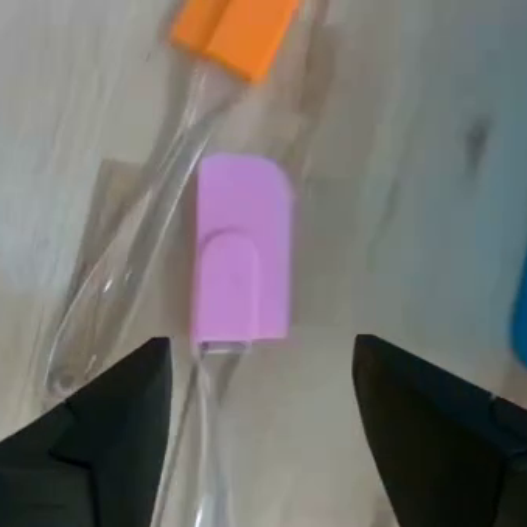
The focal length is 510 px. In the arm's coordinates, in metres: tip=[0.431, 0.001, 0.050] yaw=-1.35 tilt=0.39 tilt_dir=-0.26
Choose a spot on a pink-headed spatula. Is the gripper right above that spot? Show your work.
Pink-headed spatula: at (243, 266)
Where the gripper would land: (226, 331)
Error right in the picture ≈ 0.005 m
Error up in the picture ≈ 0.020 m
Picture right, in the arm's axes = (cos(yaw), sin(yaw)) = (cos(-1.35), sin(-1.35)) = (0.219, -0.976)
Picture up, in the arm's axes = (-sin(yaw), cos(yaw)) = (0.976, 0.219)
Move = error right × picture right + error up × picture up = 0.005 × (0.219, -0.976) + 0.020 × (0.976, 0.219) = (0.021, 0.000) m
Target = tip + move = (0.431, 0.001) + (0.021, 0.000) = (0.452, 0.001) m
Distance to move = √(0.021² + 0.000²) = 0.021 m
Lined up (within 0.02 m)? 0.021 ≥ 0.02, so no
